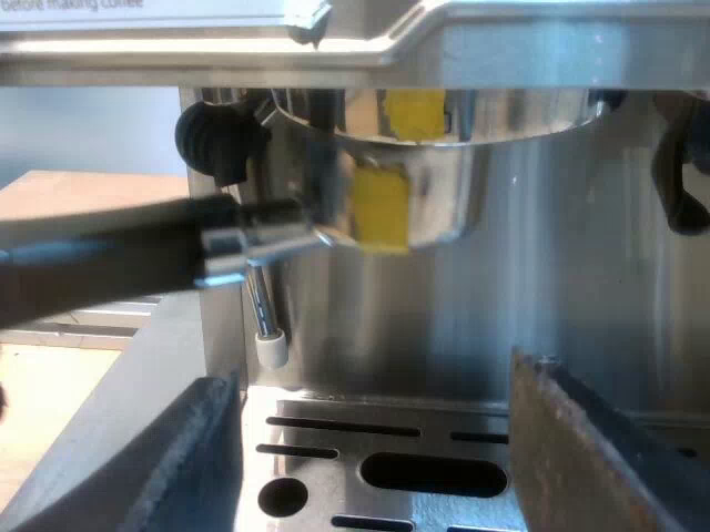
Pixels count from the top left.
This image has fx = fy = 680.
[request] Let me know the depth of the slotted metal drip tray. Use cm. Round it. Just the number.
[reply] 28
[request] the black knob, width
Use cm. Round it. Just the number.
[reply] 3
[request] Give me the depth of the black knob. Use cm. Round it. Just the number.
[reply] 24
